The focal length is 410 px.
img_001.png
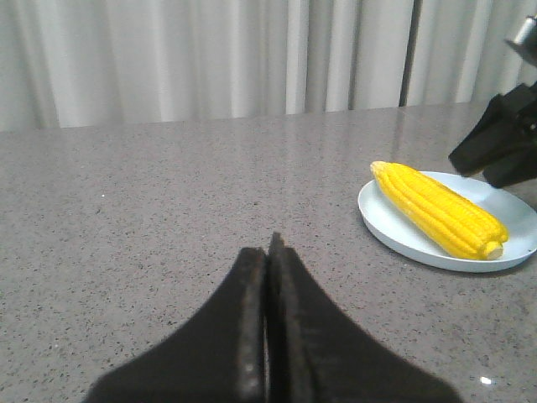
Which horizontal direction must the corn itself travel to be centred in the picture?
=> left
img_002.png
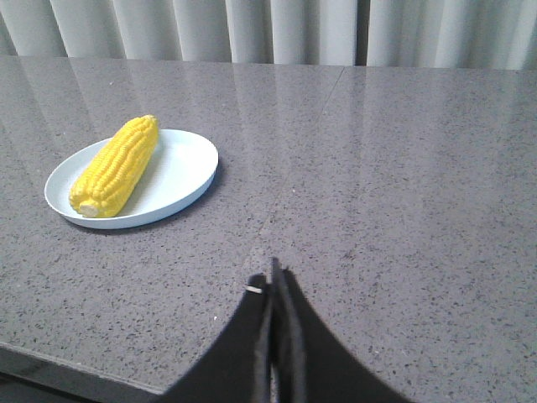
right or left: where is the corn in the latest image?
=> left
